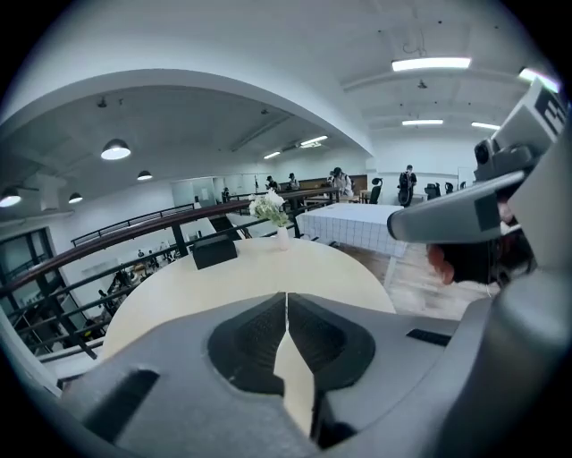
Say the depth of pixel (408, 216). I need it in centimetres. Roughly 6.6 cm from the viewpoint.
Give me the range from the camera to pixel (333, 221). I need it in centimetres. Pixel (333, 221) sits about 114.9 cm away.
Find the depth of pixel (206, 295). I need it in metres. That's 0.385 m.
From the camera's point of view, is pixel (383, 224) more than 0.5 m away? Yes.
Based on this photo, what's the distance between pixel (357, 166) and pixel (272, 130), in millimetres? Roughly 3414 mm in a straight line.
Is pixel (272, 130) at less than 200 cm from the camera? No.
